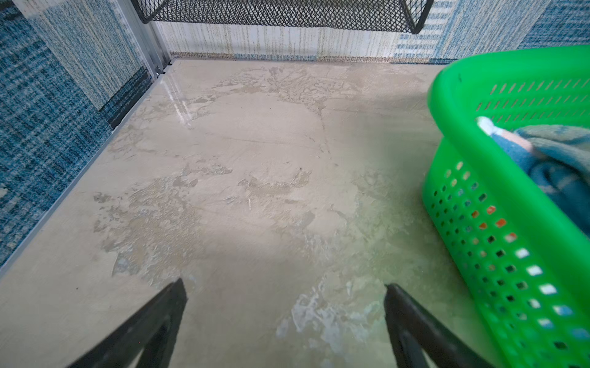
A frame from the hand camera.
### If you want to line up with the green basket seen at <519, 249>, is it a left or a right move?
right

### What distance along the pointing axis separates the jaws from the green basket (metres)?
0.014

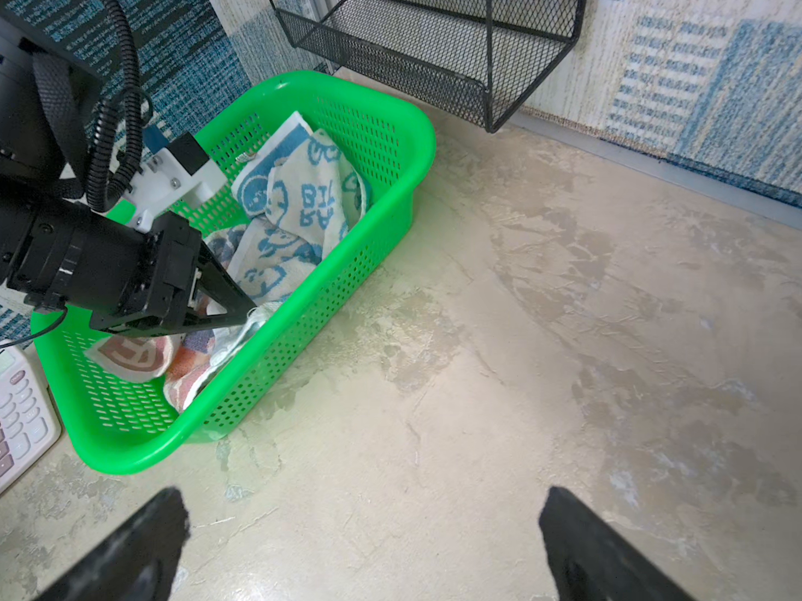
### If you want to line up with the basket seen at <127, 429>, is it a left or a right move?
left

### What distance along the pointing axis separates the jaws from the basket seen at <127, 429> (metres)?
0.162

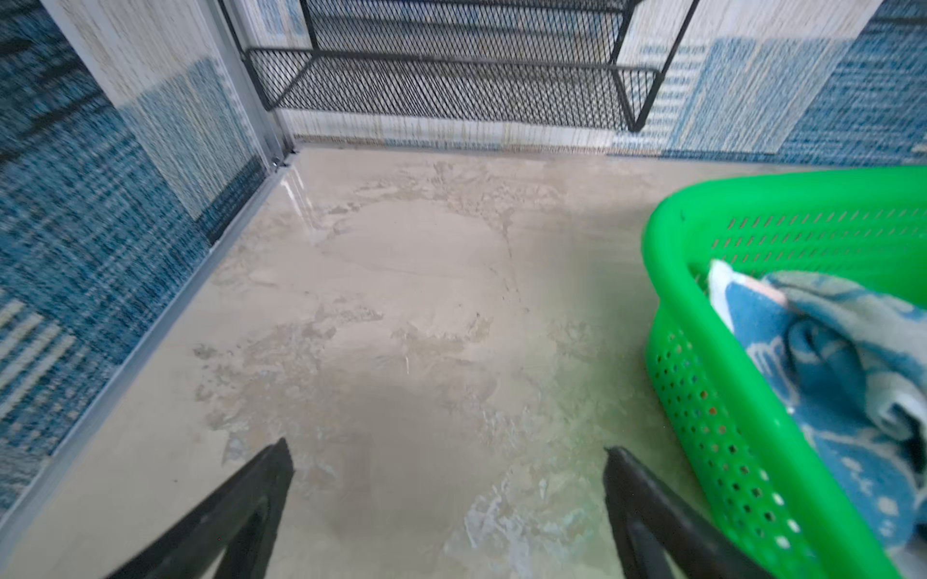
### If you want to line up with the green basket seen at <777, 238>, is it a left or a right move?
right

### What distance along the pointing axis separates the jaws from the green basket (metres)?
0.122

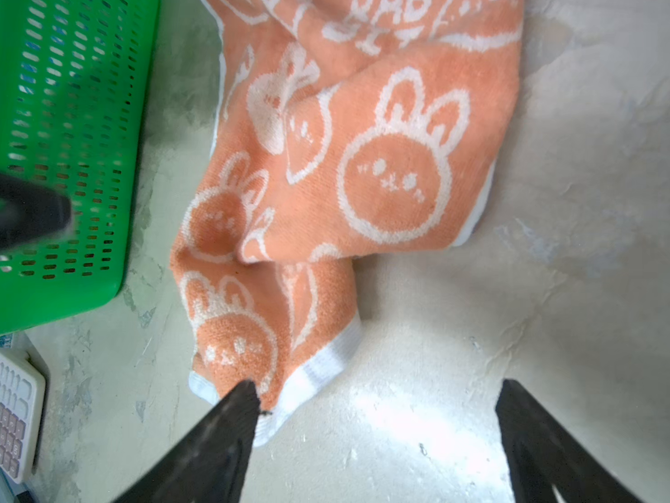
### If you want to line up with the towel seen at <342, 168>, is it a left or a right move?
left

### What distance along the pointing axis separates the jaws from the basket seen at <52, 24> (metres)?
0.199

